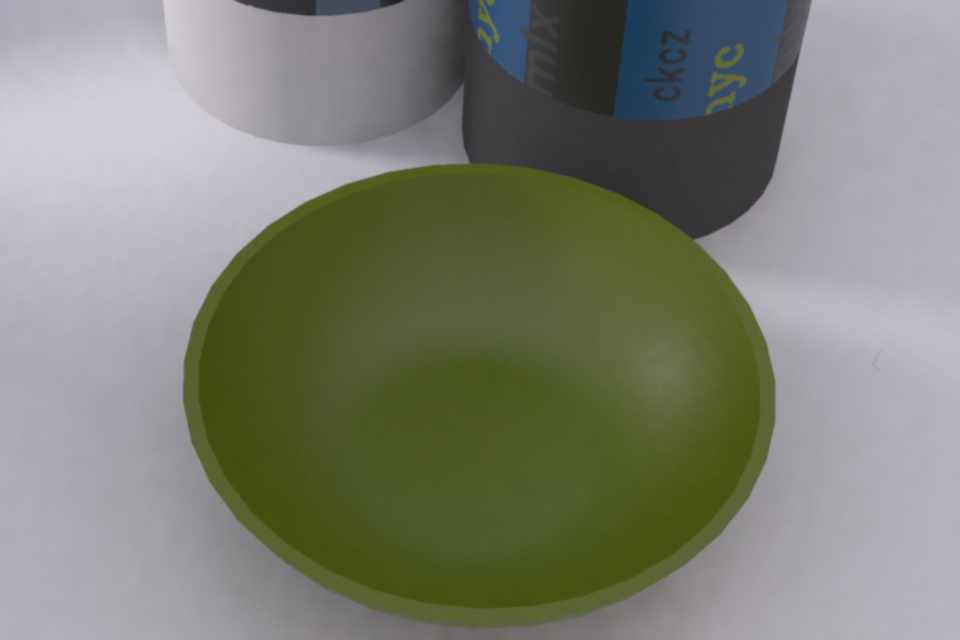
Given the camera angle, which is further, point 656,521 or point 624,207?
point 624,207

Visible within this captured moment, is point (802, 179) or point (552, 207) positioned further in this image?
point (802, 179)

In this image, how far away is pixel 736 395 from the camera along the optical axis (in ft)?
1.31

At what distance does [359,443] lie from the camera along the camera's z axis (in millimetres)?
412

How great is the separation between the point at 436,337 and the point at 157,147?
0.09 meters

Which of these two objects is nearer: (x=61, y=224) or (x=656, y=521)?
(x=656, y=521)

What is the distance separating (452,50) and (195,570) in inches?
5.81

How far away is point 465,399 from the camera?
421 millimetres

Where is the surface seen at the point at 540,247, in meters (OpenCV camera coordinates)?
(0.013, -0.016, 0.431)

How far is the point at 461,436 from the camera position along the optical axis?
0.41 metres

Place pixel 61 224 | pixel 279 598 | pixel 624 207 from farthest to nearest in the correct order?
pixel 61 224 > pixel 624 207 > pixel 279 598

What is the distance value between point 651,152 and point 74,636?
0.16 metres

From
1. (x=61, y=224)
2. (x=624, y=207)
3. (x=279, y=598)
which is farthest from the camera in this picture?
(x=61, y=224)

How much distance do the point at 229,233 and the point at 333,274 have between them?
0.137 feet

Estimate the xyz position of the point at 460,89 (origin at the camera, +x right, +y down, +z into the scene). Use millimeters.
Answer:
(-5, -56, 490)

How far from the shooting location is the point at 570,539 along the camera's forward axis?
39.8 centimetres

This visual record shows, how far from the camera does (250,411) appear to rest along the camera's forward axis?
401mm

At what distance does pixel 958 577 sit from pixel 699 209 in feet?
0.34

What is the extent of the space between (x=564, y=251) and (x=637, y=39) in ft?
0.16

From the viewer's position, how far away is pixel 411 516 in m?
0.40

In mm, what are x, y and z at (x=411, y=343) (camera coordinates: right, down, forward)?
(-15, 5, 429)

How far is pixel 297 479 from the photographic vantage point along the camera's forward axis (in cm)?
40.0

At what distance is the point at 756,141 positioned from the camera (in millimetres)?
447
